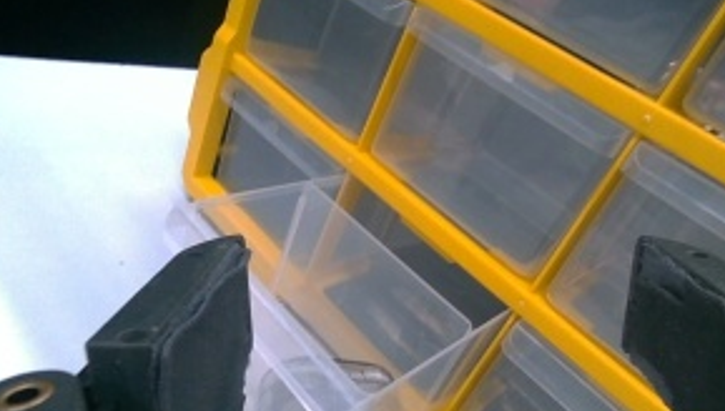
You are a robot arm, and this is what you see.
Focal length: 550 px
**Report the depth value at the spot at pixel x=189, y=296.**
The camera is 3.0 in from the spot at pixel x=189, y=296.

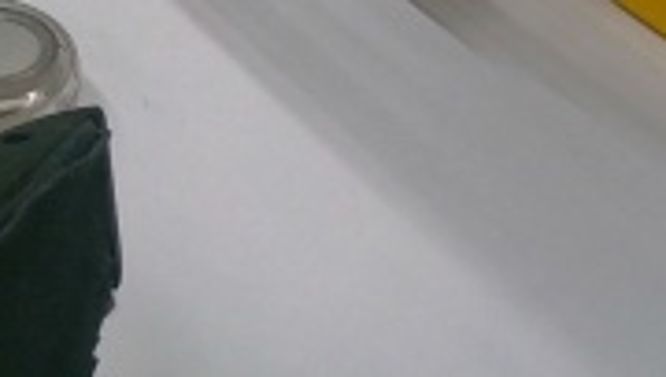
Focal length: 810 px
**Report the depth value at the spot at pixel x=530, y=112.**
The camera is 9.0 in from the spot at pixel x=530, y=112.

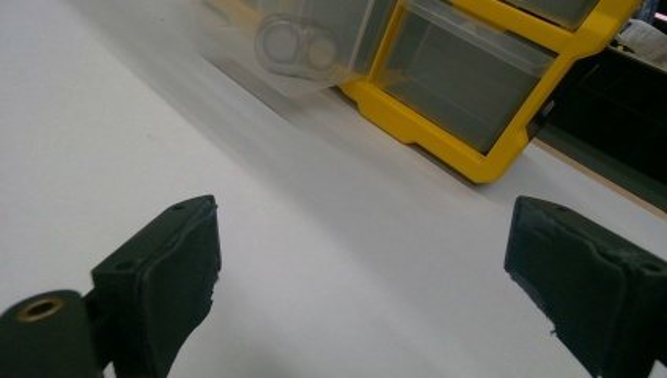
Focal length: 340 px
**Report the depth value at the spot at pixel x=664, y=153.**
The camera is 52.3 in from the spot at pixel x=664, y=153.

